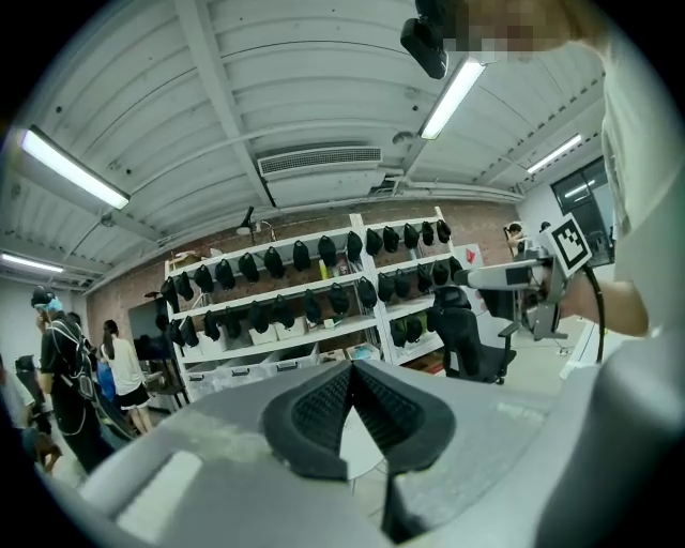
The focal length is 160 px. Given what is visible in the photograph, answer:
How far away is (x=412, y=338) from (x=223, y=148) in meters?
2.525

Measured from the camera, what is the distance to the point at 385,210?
2.200 metres

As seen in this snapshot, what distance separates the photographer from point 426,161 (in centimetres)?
186.3

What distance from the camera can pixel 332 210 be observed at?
6.876 ft

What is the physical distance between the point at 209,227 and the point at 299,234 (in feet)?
4.059

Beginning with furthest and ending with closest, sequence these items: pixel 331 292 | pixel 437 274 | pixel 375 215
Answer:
pixel 375 215 > pixel 437 274 > pixel 331 292

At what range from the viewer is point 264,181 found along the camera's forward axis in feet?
5.096

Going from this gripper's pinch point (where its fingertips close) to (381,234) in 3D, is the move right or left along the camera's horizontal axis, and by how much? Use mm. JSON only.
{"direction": "right", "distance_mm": 329}

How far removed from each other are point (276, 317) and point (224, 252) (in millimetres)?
1393

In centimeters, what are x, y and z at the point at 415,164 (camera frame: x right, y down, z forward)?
(85.3, -140.3, 164.8)

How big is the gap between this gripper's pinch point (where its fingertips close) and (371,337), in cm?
190.8

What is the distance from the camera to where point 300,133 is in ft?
4.046

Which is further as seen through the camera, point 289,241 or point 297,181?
point 297,181

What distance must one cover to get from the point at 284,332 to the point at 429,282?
1.353 metres

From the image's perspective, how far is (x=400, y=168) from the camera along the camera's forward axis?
1910 mm

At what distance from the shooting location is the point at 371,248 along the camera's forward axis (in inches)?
53.96

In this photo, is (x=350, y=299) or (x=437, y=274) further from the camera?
(x=350, y=299)

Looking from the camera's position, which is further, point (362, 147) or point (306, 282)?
point (306, 282)

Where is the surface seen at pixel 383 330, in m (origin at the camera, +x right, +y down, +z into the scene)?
(0.322, 0.444, 1.334)

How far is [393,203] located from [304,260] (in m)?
1.722

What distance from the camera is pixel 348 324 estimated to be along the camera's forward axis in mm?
1339

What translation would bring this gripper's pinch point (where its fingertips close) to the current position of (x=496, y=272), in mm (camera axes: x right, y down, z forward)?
(172, -61, 43)

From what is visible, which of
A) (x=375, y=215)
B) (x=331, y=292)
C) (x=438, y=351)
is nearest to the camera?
(x=331, y=292)

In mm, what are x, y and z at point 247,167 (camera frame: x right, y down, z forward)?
(-940, -1065, 1226)

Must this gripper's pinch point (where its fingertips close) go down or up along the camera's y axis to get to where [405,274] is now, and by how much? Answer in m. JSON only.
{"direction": "up", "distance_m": 0.089}

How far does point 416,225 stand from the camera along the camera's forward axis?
4.952ft

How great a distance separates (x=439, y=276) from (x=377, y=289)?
627 mm
